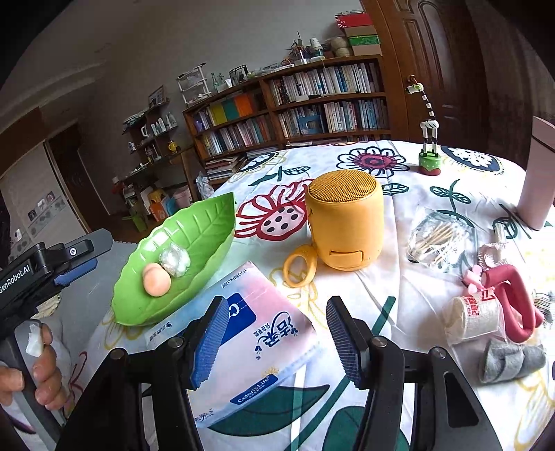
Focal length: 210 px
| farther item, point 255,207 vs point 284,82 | Point 284,82 |
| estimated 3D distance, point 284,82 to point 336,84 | 35.7 cm |
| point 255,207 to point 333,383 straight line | 28.2 cm |
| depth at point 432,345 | 12.2 cm |
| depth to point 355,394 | 11.8 cm |
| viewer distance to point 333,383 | 13.0 cm |
